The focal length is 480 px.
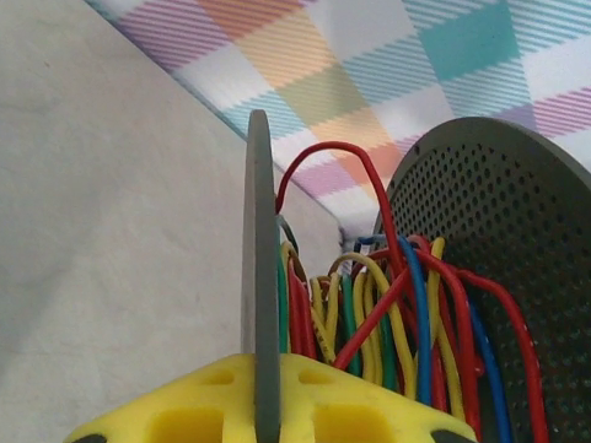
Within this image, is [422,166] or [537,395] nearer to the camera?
[537,395]

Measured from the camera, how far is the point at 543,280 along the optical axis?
4.76 inches

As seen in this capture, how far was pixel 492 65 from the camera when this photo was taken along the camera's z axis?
54.6 cm

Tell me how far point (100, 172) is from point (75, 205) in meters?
0.043

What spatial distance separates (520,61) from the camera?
541 millimetres

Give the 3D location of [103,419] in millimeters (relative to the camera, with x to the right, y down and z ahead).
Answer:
(-27, 28, 67)

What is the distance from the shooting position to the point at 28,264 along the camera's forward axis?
340 mm

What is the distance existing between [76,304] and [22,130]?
142 mm

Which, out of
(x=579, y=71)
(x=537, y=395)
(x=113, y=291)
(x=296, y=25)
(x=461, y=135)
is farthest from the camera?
(x=579, y=71)

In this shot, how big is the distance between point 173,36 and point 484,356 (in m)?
0.473

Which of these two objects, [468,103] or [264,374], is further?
[468,103]

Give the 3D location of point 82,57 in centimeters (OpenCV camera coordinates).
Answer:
(-19.4, -15.1, 42.1)

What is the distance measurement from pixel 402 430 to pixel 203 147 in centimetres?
52.3

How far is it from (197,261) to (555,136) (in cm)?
50.5

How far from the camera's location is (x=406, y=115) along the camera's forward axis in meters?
0.628

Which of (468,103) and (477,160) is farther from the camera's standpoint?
(468,103)

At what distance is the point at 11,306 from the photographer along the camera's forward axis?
323 millimetres

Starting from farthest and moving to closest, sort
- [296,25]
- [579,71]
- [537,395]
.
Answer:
[579,71] > [296,25] > [537,395]

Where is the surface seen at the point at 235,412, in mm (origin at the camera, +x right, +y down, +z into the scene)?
(-9, 27, 70)

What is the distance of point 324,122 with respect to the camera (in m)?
0.637

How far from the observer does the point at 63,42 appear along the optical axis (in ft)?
1.324

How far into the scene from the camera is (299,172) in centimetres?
74.8

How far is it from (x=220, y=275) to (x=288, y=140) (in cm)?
23.0
